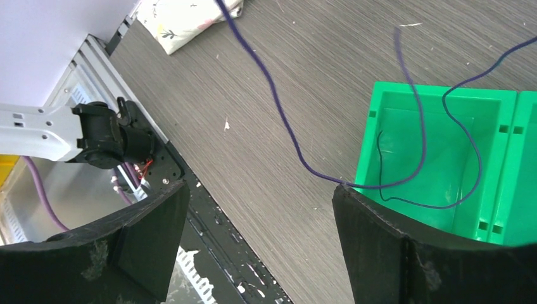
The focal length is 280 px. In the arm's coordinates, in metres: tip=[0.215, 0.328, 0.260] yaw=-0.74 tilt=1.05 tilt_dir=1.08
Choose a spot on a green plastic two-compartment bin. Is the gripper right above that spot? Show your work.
Green plastic two-compartment bin: at (482, 107)
Spot straight below the gripper: (333, 188)
Error right in the image ≈ 0.157 m
Error up in the image ≈ 0.079 m
Image right, in the arm's axes = (cos(yaw), sin(yaw)) = (cos(-0.74), sin(-0.74)) = (0.738, -0.674)
Image up, in the arm's axes = (-sin(yaw), cos(yaw)) = (0.674, 0.738)
Move = error right × image right + error up × image up = 0.157 × (0.738, -0.674) + 0.079 × (0.674, 0.738) = (0.169, -0.048) m
Target = tip + move = (0.215, 0.328) + (0.169, -0.048) = (0.384, 0.280) m
Distance to move = √(0.169² + (-0.048)²) = 0.176 m
Lined up (within 0.02 m)? 0.176 ≥ 0.02, so no
